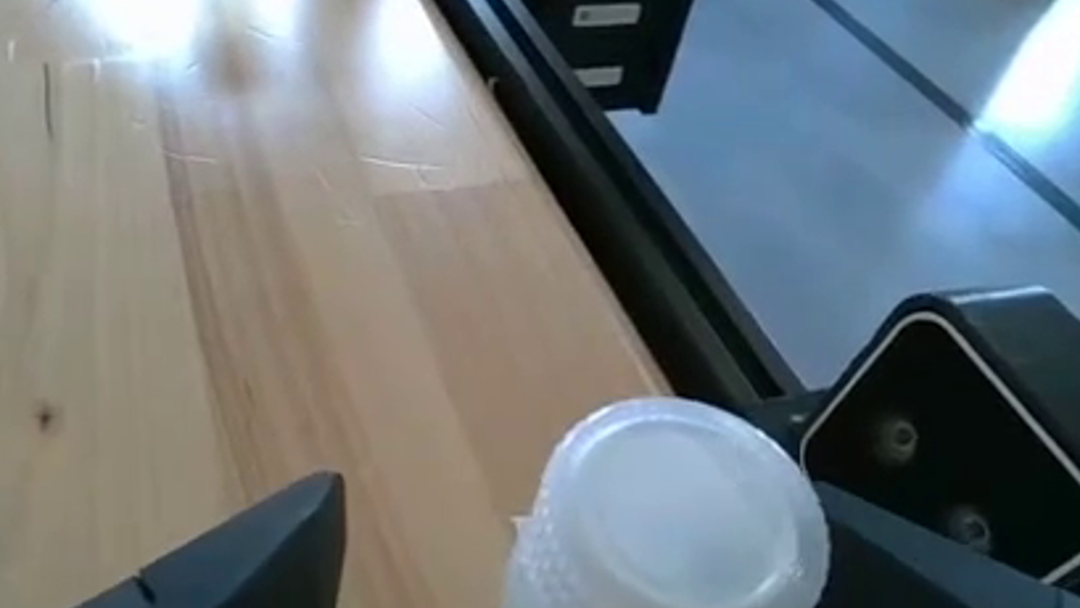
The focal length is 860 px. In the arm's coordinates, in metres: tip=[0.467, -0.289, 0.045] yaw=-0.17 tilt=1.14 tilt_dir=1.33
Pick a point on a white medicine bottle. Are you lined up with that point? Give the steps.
White medicine bottle: pixel (656, 604)
Spot straight below the gripper: (569, 522)
Gap right in the picture ≈ 0.005 m
Gap up in the picture ≈ -0.018 m
Picture right, in the arm's axes = (cos(yaw), sin(yaw)) = (cos(-0.17), sin(-0.17)) = (0.986, -0.169)
Picture up, in the arm's axes = (-sin(yaw), cos(yaw)) = (0.169, 0.986)
Move = gap right × picture right + gap up × picture up = 0.005 × (0.986, -0.169) + (-0.018) × (0.169, 0.986) = (0.002, -0.019) m
Goal = tip + move = (0.467, -0.289) + (0.002, -0.019) = (0.469, -0.308) m
Distance to move = √(0.002² + (-0.019)²) = 0.019 m
Lined up (within 0.02 m)? 0.019 < 0.02, so yes
